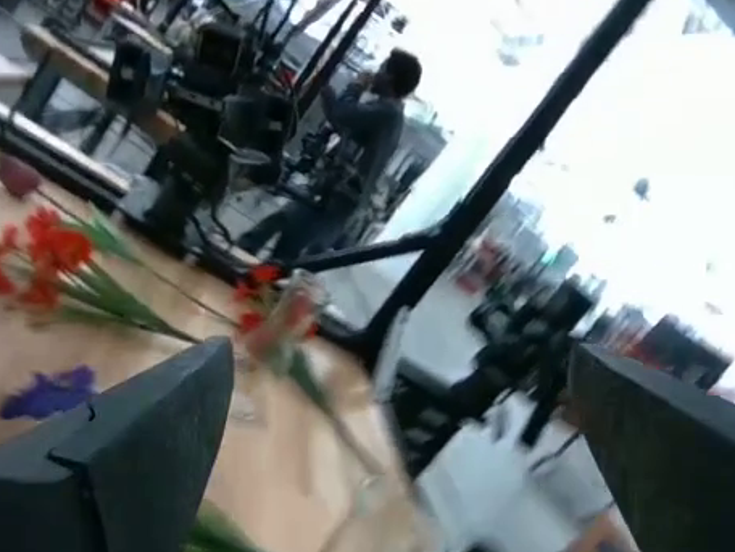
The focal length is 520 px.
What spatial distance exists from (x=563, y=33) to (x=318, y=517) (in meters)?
4.184

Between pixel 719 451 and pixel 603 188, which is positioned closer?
pixel 719 451

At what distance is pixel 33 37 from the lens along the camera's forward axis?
148.4 cm

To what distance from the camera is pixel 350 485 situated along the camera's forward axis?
1.667ft

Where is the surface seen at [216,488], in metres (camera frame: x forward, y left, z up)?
(0.385, 0.112, -0.158)

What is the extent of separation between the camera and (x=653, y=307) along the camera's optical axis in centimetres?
374.8

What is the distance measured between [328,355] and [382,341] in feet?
0.338

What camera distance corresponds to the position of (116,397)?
76mm

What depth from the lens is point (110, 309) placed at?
0.479m

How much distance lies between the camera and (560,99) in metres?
0.752

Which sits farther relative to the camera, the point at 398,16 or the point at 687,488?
the point at 398,16

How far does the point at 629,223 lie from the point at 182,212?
3779 mm

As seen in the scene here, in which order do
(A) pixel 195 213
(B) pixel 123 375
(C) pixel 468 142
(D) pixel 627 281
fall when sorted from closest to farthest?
1. (B) pixel 123 375
2. (A) pixel 195 213
3. (D) pixel 627 281
4. (C) pixel 468 142

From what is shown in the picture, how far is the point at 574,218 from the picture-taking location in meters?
4.026

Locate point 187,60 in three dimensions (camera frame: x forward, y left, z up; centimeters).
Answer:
(55.7, 19.3, 23.1)

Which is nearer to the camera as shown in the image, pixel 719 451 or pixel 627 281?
pixel 719 451

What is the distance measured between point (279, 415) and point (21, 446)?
19.20 inches

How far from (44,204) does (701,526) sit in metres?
0.657

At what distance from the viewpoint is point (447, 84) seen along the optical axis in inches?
159.97

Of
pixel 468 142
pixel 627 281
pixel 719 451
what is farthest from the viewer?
pixel 468 142

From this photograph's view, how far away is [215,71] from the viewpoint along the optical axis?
1.826 feet

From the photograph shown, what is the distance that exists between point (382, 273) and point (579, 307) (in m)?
0.331

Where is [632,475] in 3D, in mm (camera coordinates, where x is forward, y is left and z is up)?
(86, -44, -33)
